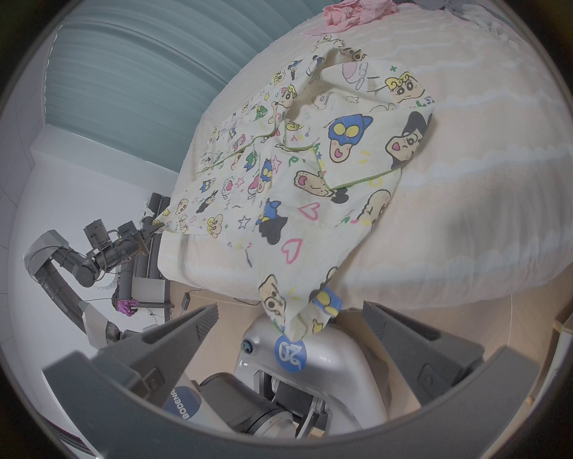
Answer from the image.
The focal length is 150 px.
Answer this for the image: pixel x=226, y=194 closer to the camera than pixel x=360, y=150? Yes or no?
No.
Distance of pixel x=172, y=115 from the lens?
121.6 cm.
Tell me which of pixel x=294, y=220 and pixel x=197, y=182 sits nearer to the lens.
Pixel x=294, y=220.
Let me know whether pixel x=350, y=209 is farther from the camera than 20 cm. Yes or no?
No.
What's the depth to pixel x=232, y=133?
37.3 cm.
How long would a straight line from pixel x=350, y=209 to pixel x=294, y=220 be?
5.2 cm.
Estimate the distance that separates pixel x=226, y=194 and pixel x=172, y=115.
189.5 cm.
